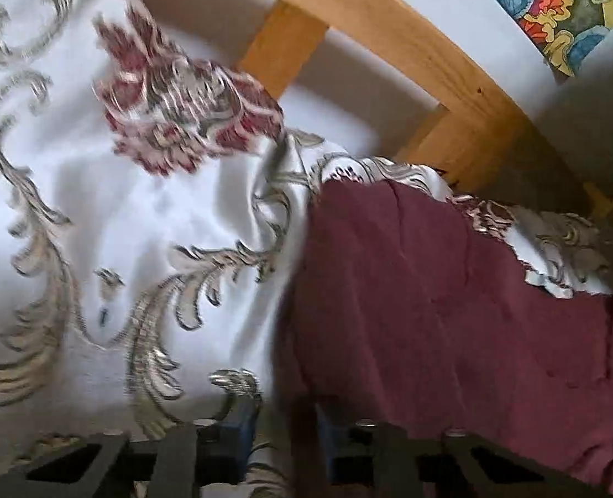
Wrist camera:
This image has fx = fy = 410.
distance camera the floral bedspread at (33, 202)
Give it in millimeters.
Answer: I'd estimate 166 mm.
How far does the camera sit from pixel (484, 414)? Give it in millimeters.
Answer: Pixel (484, 414) sits about 224 mm away.
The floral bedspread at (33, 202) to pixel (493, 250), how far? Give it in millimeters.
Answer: Straight line: 337 mm.
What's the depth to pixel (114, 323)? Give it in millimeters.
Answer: Around 161 mm.
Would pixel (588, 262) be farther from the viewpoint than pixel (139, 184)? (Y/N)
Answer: Y.
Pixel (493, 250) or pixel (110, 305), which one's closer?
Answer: Pixel (110, 305), it seems.
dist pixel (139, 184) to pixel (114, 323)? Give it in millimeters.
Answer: Roughly 84 mm.
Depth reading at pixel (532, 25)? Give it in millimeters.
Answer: 383 mm or so.
